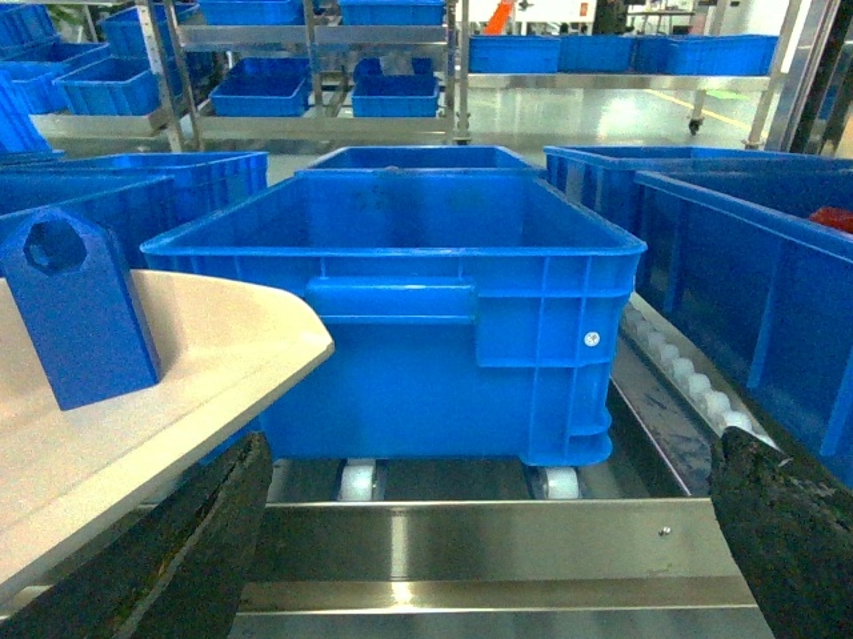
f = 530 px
<question>gripper to the tray at pixel 201,361: go left or go right? Tell me briefly.</question>
<answer>Left, I think.</answer>
<question>How far should I advance the hand so its fingertips are level with the tray at pixel 201,361? Answer in centimeters. Answer in a sentence.</question>
<answer>The tray at pixel 201,361 is 17.8 cm ahead.</answer>
